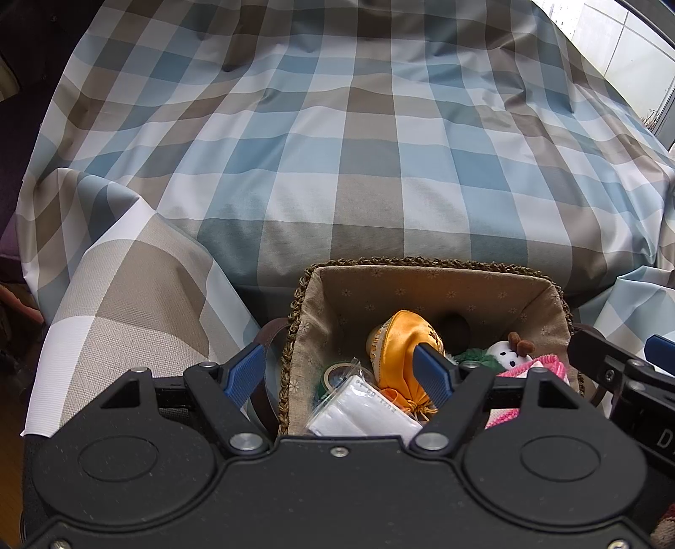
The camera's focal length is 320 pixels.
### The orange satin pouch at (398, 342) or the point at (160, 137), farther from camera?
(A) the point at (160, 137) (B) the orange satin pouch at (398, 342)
A

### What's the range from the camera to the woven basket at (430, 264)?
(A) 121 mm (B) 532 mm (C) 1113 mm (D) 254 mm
D

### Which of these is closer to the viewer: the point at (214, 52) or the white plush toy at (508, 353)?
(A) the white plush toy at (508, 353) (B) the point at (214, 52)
A

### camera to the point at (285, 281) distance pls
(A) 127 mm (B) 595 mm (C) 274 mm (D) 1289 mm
C

